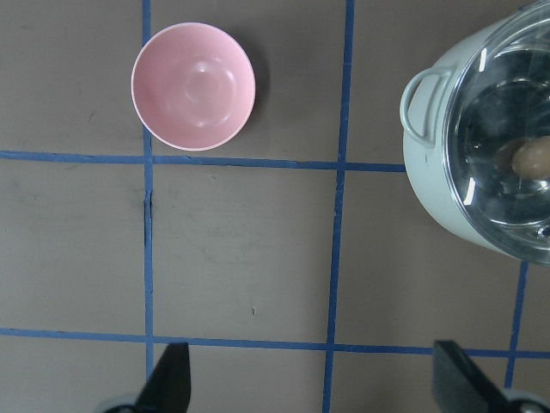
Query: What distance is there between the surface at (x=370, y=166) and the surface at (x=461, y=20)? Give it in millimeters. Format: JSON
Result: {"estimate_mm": 198}
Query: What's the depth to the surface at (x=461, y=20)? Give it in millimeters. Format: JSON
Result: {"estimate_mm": 462}
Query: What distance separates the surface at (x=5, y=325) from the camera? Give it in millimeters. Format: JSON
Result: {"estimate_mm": 531}
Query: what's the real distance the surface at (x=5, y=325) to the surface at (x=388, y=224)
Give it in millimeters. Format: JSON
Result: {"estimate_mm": 524}
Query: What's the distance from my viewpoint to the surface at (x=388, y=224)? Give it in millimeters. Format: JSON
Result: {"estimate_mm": 499}
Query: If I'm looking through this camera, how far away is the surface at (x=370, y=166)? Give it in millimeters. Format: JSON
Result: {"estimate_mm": 489}
